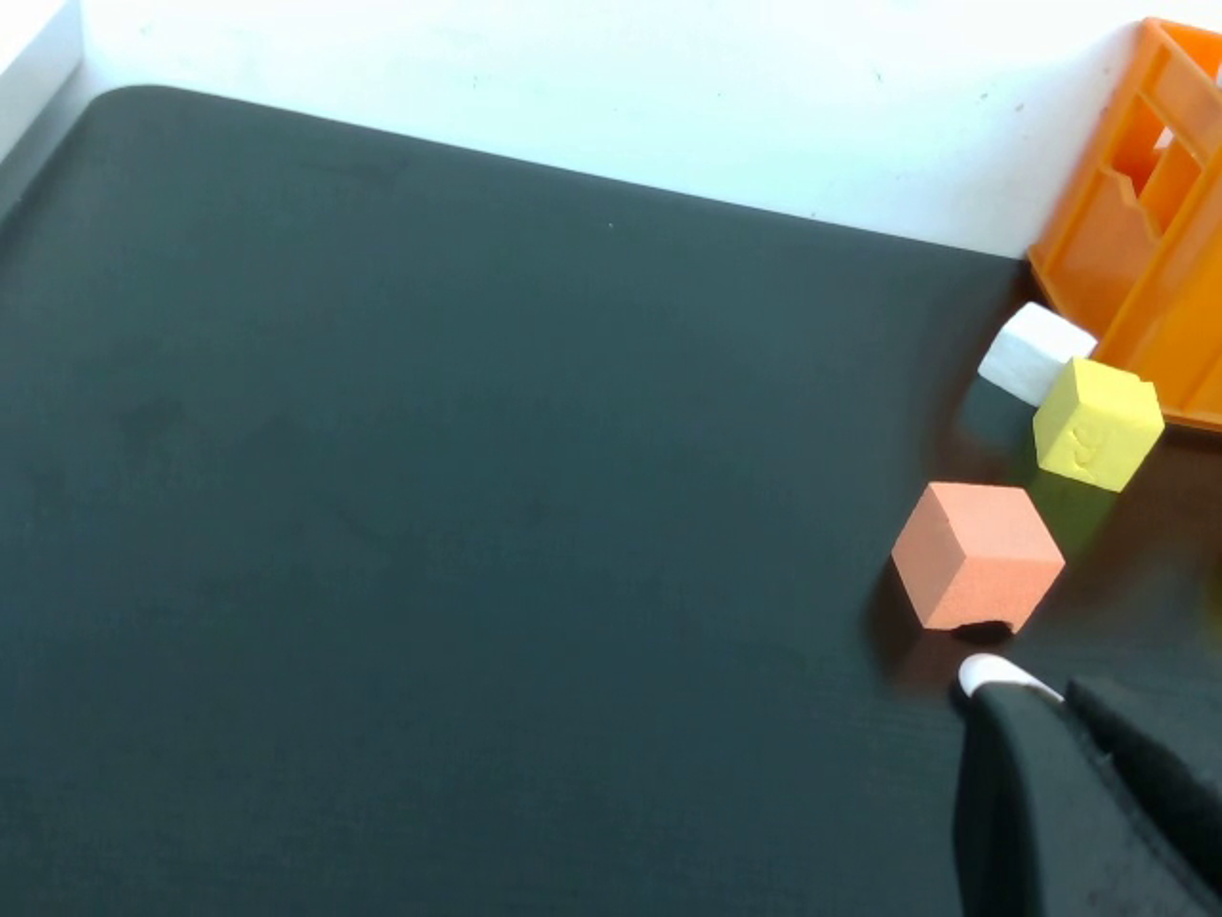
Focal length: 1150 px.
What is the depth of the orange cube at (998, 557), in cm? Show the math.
Real span ≈ 5.7 cm
Opposite edges: (892, 555), (1062, 559)
Span in pixels = √((1062 - 892)² + (559 - 555)²) = 170 px
Depth = focal length · real span / span in pixels = 1150 · 5.7 / 170 = 38.6 cm
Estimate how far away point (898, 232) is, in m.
0.618
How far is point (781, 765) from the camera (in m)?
0.340
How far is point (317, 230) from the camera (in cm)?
50.2
